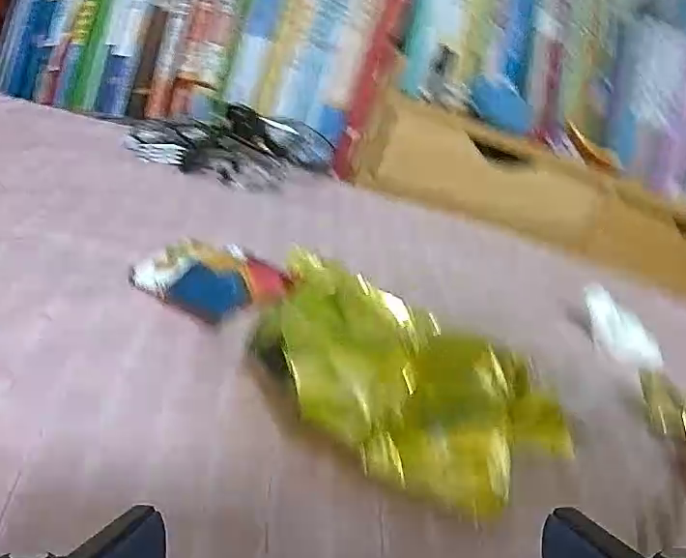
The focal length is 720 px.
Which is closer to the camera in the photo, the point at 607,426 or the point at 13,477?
the point at 13,477

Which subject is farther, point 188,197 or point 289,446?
point 188,197

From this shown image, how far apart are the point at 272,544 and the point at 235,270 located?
0.165 m

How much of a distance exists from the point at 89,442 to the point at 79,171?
284mm

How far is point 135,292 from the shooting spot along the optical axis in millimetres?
358

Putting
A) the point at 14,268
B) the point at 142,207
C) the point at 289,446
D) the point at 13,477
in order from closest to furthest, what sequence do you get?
1. the point at 13,477
2. the point at 289,446
3. the point at 14,268
4. the point at 142,207

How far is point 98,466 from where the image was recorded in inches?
9.43

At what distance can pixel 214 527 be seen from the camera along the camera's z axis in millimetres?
233

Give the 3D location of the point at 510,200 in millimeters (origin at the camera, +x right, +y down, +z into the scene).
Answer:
(166, -79, 706)

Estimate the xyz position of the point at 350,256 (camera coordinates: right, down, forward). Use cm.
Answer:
(0.5, -1.6, 50.1)

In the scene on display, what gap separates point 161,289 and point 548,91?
534 mm

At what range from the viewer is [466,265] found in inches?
22.13

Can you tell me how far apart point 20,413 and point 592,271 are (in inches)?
22.06

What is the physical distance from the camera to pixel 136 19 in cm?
63.4

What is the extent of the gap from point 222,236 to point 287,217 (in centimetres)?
8.2

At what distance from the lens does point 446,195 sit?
2.290 ft

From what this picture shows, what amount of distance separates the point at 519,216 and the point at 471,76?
0.150 metres

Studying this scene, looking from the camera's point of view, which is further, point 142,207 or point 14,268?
point 142,207

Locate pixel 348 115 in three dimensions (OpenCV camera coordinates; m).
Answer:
(0.005, -0.156, 0.681)

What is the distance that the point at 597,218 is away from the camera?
2.361 feet

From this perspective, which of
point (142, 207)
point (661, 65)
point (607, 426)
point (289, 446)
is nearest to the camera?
point (289, 446)

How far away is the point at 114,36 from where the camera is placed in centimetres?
63.5

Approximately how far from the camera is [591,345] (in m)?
0.496
